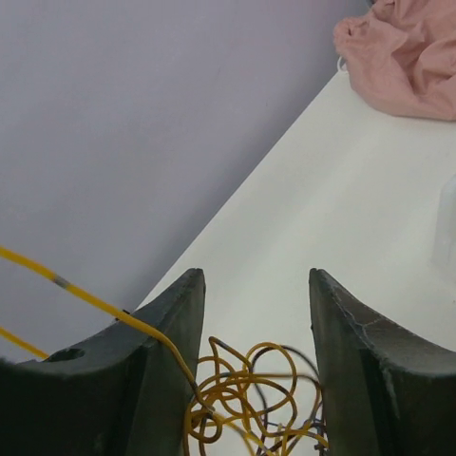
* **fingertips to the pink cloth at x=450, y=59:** 0.43m
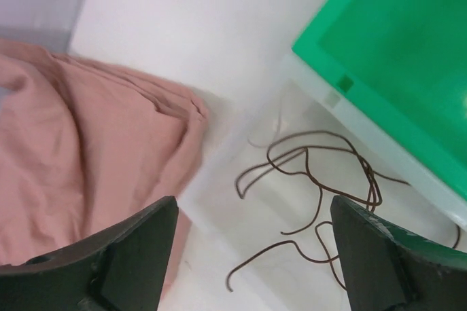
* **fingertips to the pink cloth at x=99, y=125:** 0.24m
